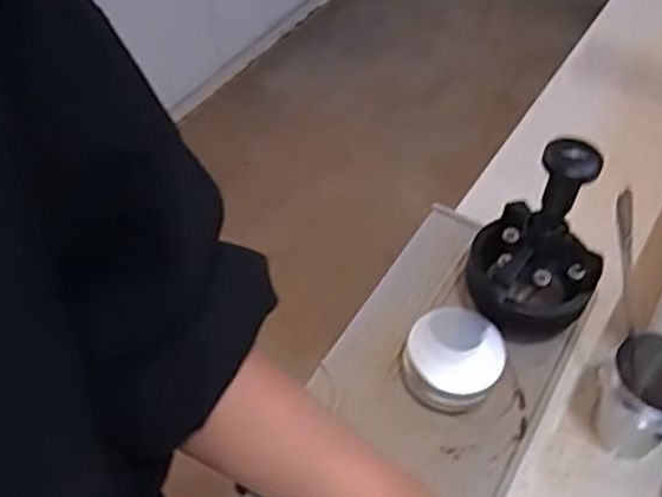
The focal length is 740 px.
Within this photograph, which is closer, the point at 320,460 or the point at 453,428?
the point at 320,460

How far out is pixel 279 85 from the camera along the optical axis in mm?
1933

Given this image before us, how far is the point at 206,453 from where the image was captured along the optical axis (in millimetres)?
341

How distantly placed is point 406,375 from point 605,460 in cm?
13.7

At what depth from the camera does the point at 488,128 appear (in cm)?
174.2

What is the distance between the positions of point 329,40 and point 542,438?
160.7 centimetres

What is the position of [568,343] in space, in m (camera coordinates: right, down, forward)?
(0.162, 0.065, 0.502)

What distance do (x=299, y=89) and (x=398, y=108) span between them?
266 mm

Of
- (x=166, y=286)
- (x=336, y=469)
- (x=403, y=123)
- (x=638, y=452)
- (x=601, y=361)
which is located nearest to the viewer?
(x=166, y=286)

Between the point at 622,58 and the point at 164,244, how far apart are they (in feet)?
2.077

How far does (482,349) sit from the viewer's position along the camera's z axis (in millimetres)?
474

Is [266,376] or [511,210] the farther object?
[511,210]

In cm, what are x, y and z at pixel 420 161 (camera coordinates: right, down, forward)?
(21.4, -20.8, 177.3)

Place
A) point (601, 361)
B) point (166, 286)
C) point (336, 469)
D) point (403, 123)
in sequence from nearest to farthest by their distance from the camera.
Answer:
point (166, 286), point (336, 469), point (601, 361), point (403, 123)

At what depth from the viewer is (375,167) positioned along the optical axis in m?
1.802

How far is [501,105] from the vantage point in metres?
1.771

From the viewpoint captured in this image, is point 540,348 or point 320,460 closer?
point 320,460

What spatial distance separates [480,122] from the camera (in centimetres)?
175.2

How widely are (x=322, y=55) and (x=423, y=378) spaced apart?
62.35 inches

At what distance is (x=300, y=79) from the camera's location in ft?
6.293

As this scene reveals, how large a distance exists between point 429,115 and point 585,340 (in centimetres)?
135.6

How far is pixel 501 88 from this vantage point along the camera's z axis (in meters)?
1.821

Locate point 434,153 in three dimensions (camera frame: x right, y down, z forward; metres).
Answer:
(0.247, -0.227, 1.766)
